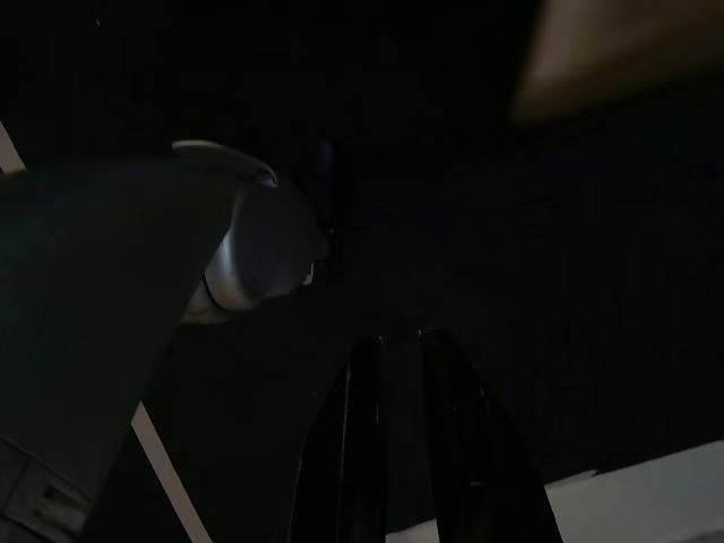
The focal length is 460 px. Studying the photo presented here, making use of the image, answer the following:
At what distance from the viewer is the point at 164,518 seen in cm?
77.3

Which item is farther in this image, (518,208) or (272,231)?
(518,208)

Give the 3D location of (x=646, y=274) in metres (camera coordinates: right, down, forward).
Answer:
(0.403, 0.012, 0.649)

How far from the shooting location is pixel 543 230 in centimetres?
64.7

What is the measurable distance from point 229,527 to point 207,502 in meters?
0.055

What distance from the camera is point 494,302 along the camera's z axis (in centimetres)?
66.7

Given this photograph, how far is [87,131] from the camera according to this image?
64.8 cm

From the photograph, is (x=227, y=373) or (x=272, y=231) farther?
(x=227, y=373)

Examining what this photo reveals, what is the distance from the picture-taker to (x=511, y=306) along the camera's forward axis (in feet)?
2.185

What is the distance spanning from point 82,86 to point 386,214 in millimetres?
463

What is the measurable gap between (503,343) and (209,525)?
0.571m

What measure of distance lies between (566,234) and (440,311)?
0.207m

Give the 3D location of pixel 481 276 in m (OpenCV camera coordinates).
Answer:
(0.172, 0.015, 0.662)

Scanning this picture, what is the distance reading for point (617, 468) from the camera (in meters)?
0.693

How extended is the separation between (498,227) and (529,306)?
124mm

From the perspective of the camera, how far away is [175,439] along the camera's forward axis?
750mm

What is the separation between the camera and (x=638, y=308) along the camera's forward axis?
657mm

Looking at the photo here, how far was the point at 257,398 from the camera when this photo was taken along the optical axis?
718 millimetres

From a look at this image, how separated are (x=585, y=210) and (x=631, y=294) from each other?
0.141 m

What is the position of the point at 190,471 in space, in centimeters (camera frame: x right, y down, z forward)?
(-28.5, 34.0, 75.6)
